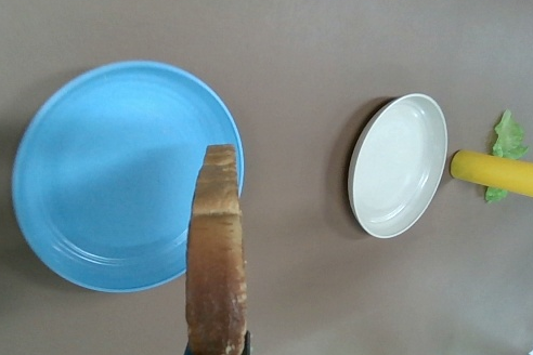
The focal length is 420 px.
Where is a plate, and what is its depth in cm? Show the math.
Position in the image: (113, 150)
Opposite edges: (55, 272), (191, 74)
Size in the image = sqrt((191 - 55)^2 + (272 - 74)^2) = 240 px
Actual size ≈ 19.6 cm
Depth = focal length * actual size / size in the image = 420 * 19.6 / 240 = 34.3 cm
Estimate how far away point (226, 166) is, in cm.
18.7
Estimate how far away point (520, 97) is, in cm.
75.0
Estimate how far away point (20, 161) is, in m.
0.299
